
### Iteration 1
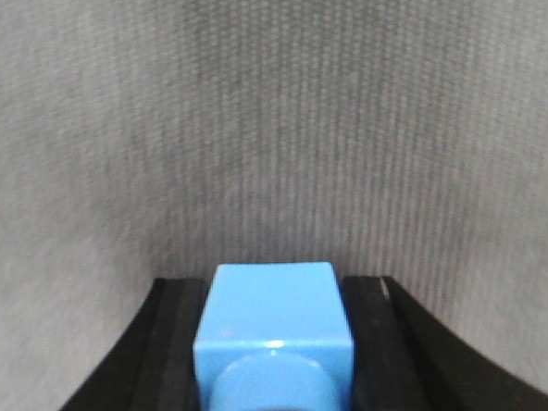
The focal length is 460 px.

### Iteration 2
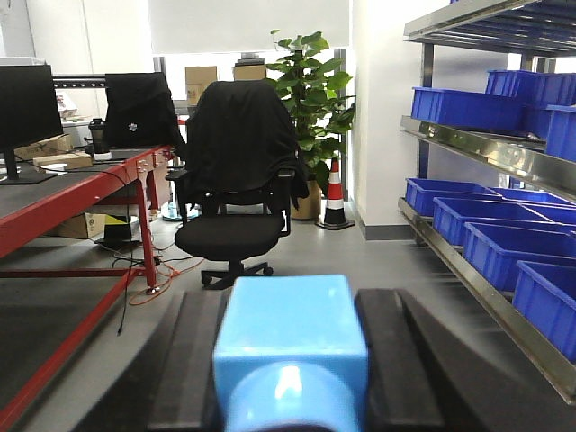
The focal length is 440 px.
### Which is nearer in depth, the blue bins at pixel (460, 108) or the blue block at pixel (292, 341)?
the blue block

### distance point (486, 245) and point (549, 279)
29.5 cm

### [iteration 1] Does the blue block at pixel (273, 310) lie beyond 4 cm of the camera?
yes

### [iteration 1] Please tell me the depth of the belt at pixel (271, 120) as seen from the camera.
10.2 cm

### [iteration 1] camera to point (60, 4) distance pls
9.3 cm

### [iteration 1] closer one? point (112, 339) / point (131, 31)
point (131, 31)

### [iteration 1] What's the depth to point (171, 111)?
10.2 cm

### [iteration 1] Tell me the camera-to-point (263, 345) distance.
8.2 cm

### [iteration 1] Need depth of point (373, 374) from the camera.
7.9 cm

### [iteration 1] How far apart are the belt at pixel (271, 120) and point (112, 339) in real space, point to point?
7.0 cm

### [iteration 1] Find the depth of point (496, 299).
11.8 cm

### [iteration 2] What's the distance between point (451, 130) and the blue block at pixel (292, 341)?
206.8 cm

